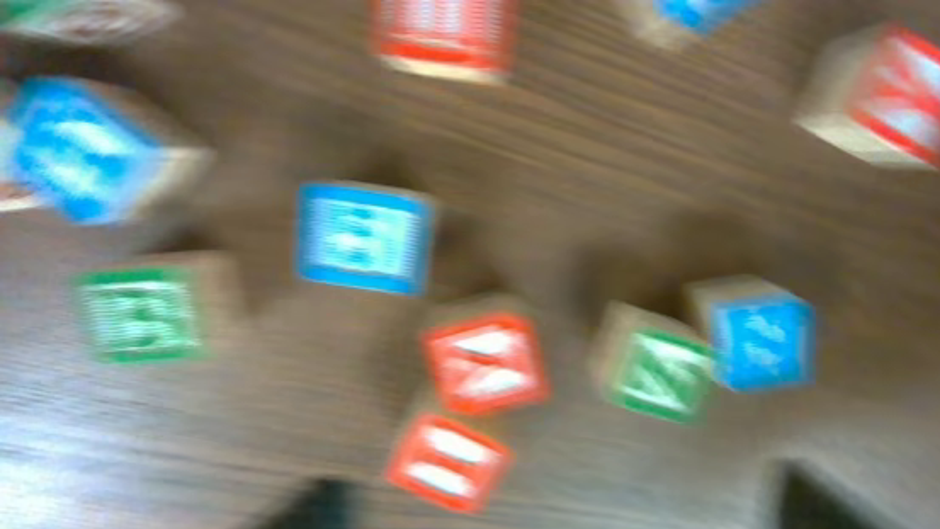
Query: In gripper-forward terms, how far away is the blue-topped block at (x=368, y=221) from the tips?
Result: around 9.2 cm
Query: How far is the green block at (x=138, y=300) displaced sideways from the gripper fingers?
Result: left by 12.4 cm
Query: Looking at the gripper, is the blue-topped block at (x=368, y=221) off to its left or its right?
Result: left
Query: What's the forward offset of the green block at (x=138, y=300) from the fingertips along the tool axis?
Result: around 8.1 cm
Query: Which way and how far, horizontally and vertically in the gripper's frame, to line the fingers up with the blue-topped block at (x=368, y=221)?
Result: left by 5.3 cm, up by 2.2 cm
